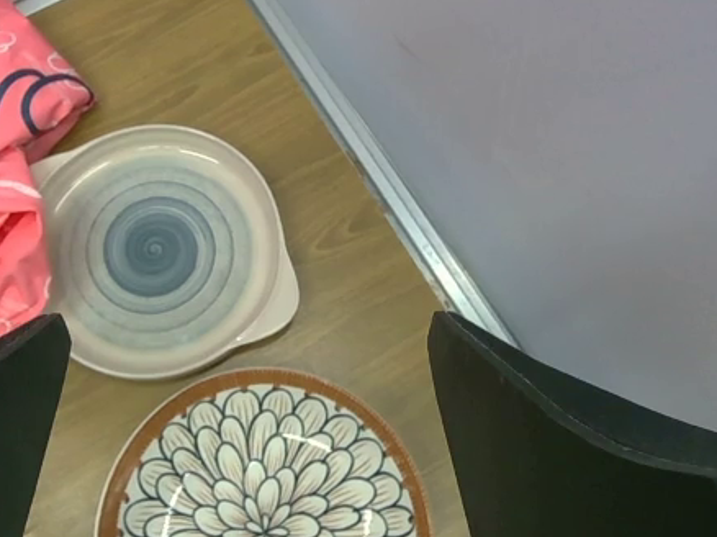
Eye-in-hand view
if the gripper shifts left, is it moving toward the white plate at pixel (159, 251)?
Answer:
yes
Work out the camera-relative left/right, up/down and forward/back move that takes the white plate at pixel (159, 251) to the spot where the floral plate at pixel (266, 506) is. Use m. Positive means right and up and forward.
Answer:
0.08, -0.17, -0.05
